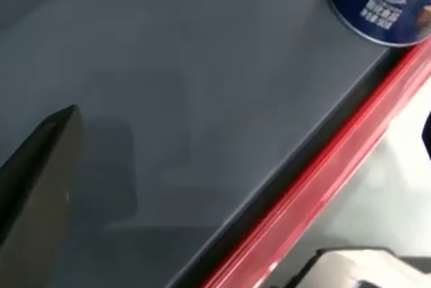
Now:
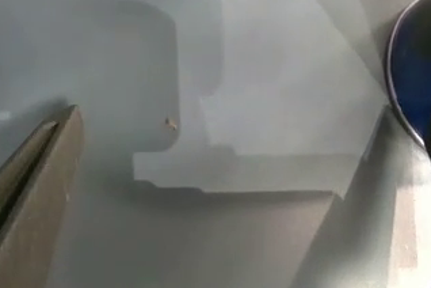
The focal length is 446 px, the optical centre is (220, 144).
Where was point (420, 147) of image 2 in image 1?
[344, 20]
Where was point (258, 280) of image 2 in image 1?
[247, 64]
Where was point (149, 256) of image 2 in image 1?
[188, 44]
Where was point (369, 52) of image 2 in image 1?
out of view
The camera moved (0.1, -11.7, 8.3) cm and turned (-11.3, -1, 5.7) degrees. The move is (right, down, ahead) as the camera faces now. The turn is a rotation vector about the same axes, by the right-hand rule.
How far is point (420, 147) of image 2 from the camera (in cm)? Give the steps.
In image 1: (344, 20)
Lens distortion: small
Without the rotation = (344, 20) rotated by (11.3, 1, -5.7) degrees = (344, -96)
Shift in y = -96 - 147 = -243 px
Pixels from centre = -96 - 144 = -240 px
Depth = (focal length × move down - pixels from centre × move ahead) / shift = (446 × (-11.7) - (-240) × 8.3) / (-243) = (-5218.2 - (-1992)) / (-243) = -3226.2 / (-243) = 13.3 cm
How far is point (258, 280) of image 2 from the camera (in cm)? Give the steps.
In image 1: (247, 64)
Lens distortion: small
Without the rotation = (247, 64) rotated by (11.3, 1, -5.7) degrees = (244, -34)
Shift in y = -34 - 280 = -314 px
Pixels from centre = -34 - 144 = -178 px
Depth = (focal length × move down - pixels from centre × move ahead) / shift = (446 × (-11.7) - (-178) × 8.3) / (-314) = (-5218.2 - (-1477.4)) / (-314) = -3740.8 / (-314) = 11.9 cm
